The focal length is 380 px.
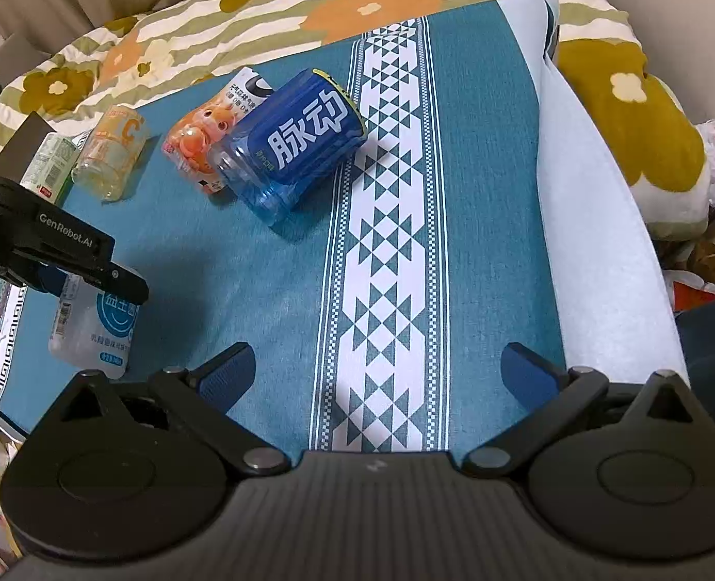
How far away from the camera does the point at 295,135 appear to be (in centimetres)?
20.2

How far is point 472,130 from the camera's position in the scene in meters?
0.230

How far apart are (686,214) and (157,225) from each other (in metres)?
0.558

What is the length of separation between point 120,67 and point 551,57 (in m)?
1.320

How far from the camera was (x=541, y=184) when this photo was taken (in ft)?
0.552

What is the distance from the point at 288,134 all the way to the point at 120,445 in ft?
0.609

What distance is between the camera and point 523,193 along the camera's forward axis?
204mm

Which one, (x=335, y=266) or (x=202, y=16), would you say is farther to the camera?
(x=202, y=16)

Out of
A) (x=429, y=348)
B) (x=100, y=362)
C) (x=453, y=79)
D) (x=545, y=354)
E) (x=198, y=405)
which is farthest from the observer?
(x=453, y=79)

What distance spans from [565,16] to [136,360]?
2.262 ft

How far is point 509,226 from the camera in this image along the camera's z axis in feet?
0.657

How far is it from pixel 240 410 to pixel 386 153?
7.32 inches

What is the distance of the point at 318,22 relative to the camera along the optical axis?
646mm

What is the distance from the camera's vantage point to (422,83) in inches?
10.26

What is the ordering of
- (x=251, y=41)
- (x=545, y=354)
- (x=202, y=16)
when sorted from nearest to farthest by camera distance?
(x=545, y=354) → (x=251, y=41) → (x=202, y=16)

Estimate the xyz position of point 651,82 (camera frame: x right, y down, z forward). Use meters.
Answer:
(0.362, -0.249, 0.317)

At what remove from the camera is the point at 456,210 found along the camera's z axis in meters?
0.214

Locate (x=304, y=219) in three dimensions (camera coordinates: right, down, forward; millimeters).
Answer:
(-35, -46, 243)

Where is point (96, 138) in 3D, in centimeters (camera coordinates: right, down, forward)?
(-25.0, -13.7, 28.1)

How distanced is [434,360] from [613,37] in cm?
50.8

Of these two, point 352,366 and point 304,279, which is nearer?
point 352,366

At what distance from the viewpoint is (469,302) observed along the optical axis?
19.3 centimetres
